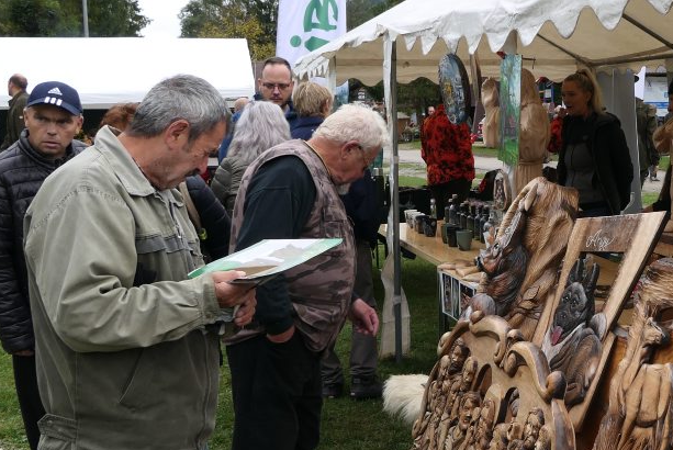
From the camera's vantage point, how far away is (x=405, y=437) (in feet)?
13.7

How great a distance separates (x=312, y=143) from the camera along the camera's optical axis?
2674mm

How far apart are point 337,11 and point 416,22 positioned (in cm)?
336

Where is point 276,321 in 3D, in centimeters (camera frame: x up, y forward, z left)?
(-28, 242, 17)

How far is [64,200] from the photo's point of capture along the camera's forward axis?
1.75 m

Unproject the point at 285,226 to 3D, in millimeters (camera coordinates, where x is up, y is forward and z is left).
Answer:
(-5, 2483, 148)

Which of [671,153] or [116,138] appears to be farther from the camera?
[671,153]

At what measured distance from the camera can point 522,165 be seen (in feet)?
14.2

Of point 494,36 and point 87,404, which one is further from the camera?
point 494,36

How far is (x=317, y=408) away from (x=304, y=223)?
2.22ft

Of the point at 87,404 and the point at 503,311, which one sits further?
the point at 503,311

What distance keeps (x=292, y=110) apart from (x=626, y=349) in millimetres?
2885

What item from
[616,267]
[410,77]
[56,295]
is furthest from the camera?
[410,77]

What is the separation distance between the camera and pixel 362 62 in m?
7.75

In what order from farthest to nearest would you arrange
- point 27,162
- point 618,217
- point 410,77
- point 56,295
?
point 410,77 → point 27,162 → point 618,217 → point 56,295

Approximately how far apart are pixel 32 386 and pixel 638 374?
2389 mm

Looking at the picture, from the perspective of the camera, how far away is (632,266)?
2324 millimetres

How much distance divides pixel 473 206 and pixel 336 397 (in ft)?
5.18

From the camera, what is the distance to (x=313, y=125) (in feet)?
14.2

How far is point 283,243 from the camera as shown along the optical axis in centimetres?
199

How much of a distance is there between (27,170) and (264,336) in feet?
4.08

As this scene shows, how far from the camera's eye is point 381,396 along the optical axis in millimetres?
4791

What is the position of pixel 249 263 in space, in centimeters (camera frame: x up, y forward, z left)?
(-9, 184, 19)
